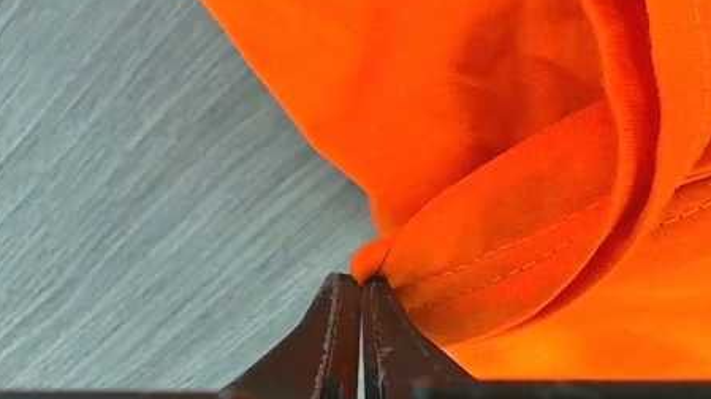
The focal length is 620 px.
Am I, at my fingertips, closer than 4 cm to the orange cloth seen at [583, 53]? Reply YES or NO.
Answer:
NO
